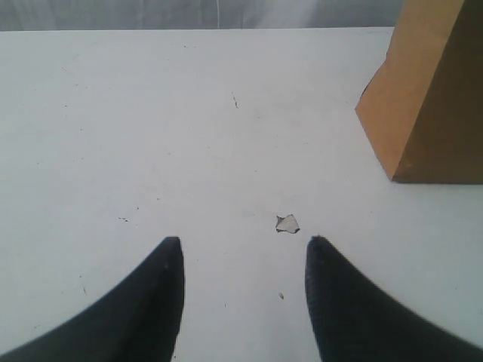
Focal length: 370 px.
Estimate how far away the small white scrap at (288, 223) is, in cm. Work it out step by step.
True size: about 2.0 cm
Edges: (276, 223), (297, 223)
Size in pixels = 297 - 276 = 21 px
Distance = focal length * true size / size in pixels = 370 * 2.0 / 21 = 35.2 cm
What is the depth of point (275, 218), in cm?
34.6
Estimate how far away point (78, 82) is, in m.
0.531
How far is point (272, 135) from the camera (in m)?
0.453
